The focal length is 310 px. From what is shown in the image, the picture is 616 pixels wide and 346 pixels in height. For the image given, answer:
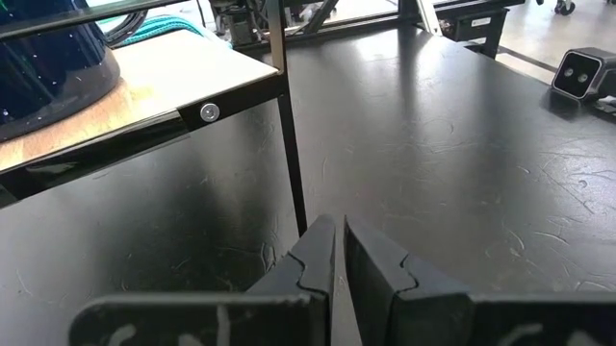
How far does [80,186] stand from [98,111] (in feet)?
0.904

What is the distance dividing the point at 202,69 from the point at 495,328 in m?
0.150

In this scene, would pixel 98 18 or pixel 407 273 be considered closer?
pixel 407 273

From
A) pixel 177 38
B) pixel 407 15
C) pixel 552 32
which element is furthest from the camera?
pixel 552 32

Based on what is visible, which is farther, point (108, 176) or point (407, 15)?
point (407, 15)

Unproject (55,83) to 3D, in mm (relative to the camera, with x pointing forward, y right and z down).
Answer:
(121, -100, -37)

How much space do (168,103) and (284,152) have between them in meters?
0.222

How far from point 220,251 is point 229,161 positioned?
0.124 meters

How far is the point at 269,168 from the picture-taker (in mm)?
321

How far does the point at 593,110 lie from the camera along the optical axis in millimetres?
328

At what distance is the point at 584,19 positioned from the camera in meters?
2.604

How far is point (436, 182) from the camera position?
27.4 centimetres

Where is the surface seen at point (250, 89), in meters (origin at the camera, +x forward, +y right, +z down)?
(0.129, -0.025, -0.036)

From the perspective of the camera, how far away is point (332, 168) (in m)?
0.308

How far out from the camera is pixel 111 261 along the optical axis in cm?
25.0

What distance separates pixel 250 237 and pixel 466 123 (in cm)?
26.0

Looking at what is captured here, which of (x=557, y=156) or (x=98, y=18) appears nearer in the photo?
(x=98, y=18)

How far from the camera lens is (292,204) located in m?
0.277

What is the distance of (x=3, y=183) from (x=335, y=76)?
444 millimetres

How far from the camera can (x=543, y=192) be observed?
0.816ft

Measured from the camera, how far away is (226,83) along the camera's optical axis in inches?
5.09

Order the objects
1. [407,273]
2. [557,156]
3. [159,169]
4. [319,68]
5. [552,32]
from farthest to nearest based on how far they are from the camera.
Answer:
[552,32] > [319,68] > [159,169] > [557,156] > [407,273]

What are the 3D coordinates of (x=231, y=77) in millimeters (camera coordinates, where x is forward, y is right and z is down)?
(134, -34, -43)
